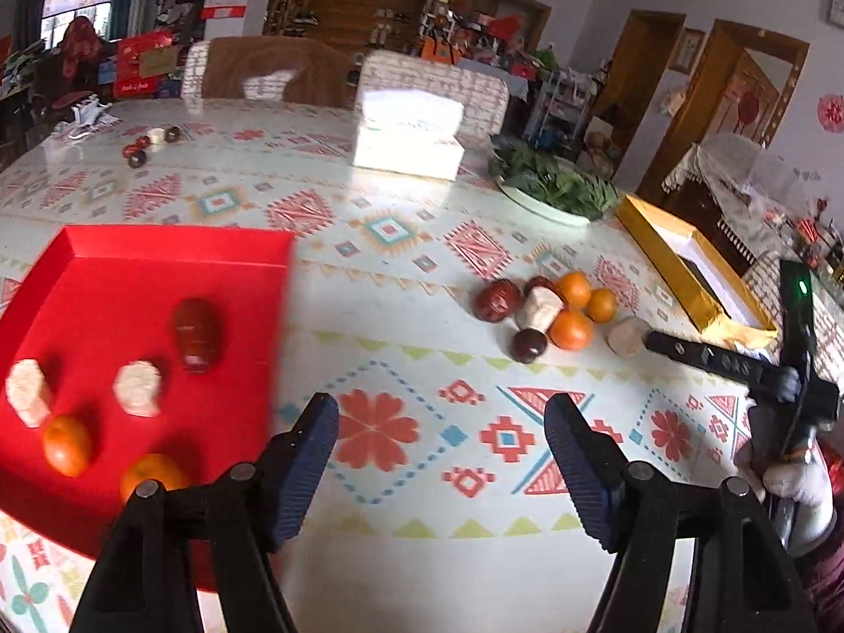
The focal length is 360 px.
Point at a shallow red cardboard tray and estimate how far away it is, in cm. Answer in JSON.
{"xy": [215, 414], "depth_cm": 16.6}
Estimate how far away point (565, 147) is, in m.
3.55
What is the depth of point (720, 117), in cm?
205.2
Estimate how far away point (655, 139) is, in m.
2.44
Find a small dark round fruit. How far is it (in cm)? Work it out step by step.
Location: (529, 343)
Edge pixels: (520, 362), (536, 329)
Size in pixels = sqrt((536 - 520)^2 + (362 - 329)^2) = 37 px
Actual size ≈ 2.7 cm
Depth = focal length * actual size / size in pixels = 360 * 2.7 / 37 = 26.3 cm
